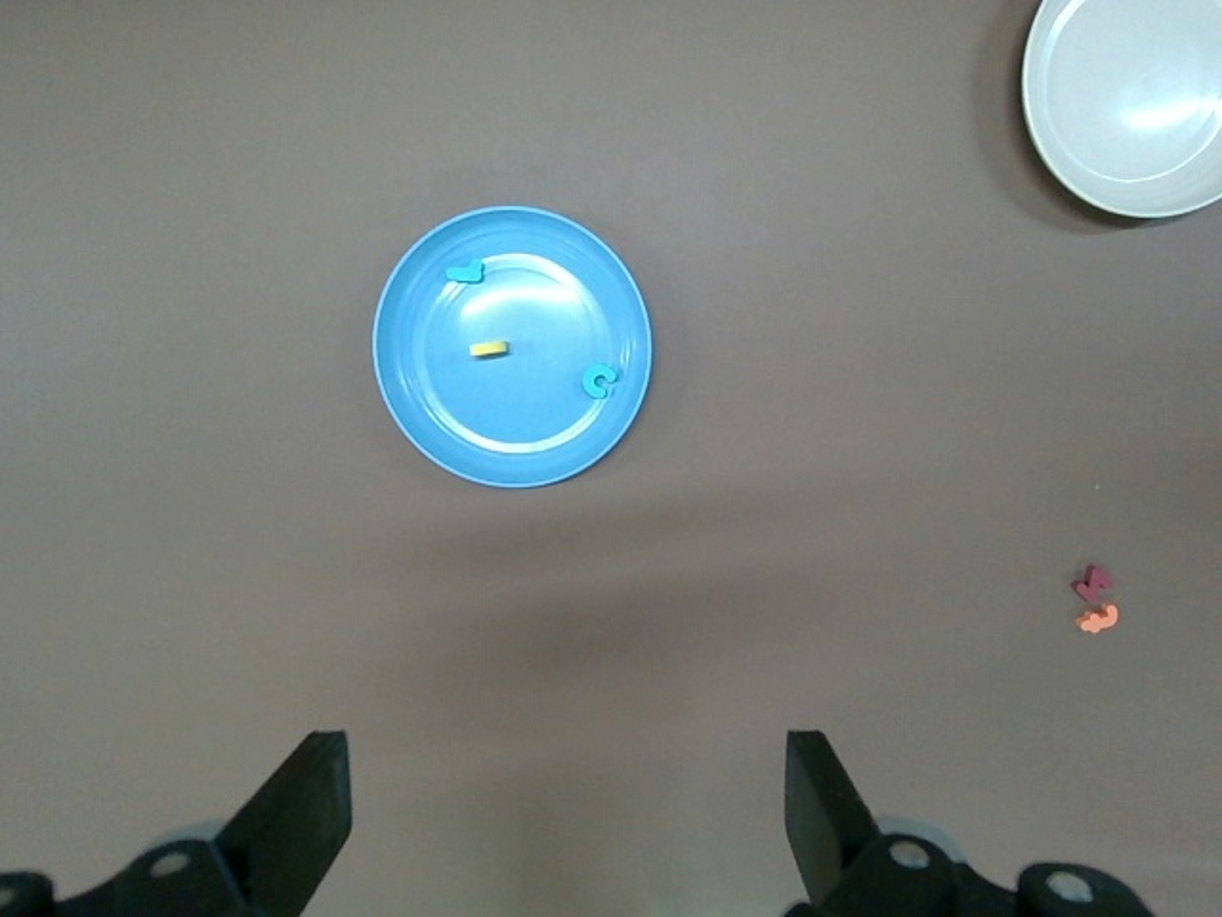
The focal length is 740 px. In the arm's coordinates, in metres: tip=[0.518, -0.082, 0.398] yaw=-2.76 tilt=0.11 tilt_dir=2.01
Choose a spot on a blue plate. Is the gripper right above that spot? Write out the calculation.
Blue plate: at (537, 411)
Spot straight below the gripper: (599, 450)
Gap right in the image: about -0.045 m
Gap up in the image: about 0.028 m
Image right, in the arm's axes = (cos(yaw), sin(yaw)) = (cos(-2.76), sin(-2.76)) = (-0.928, -0.372)
Image up, in the arm's axes = (-sin(yaw), cos(yaw)) = (0.372, -0.928)
Move = gap right * image right + gap up * image up = -0.045 * (-0.928, -0.372) + 0.028 * (0.372, -0.928) = (0.052, -0.009) m
New position = tip + move = (0.518, -0.082) + (0.052, -0.009) = (0.570, -0.091) m
Length of the move = sqrt(0.052^2 + (-0.009)^2) = 0.053 m
Lined up (within 0.02 m)? 0.053 >= 0.02, so no
